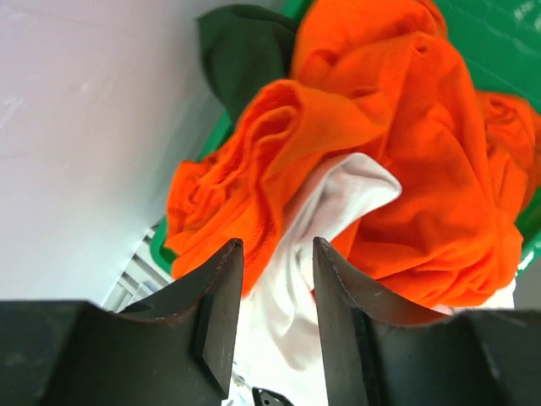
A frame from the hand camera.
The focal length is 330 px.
Prompt: Would you say point (145, 47) lies more than 6 inches from where the camera is? Answer yes or no.
Response: Yes

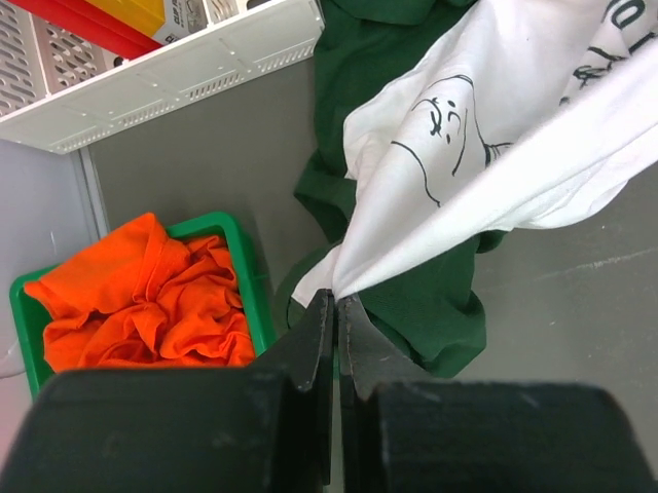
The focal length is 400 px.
Prompt: Would you say point (30, 251) lies more than 30 inches from where the camera is? Answer yes or no.
Response: No

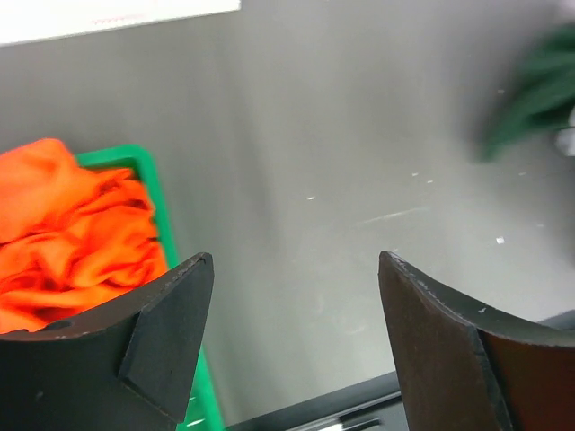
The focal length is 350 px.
Prompt: Would you say point (121, 263) lies more than 5 inches from where the camera is? Answer yes or no.
Response: Yes

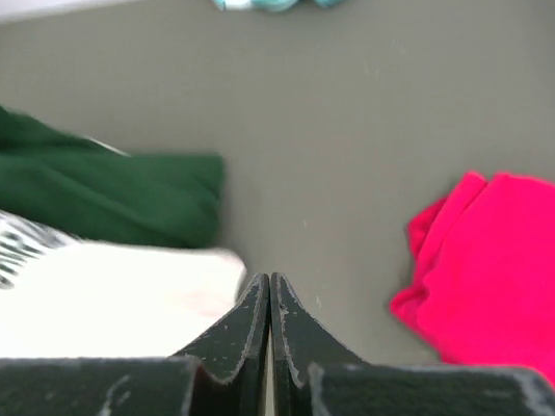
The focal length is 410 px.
Prompt: Would you say point (441, 198) lies more than 10 inches from where the camera is? Answer yes or no.
Response: Yes

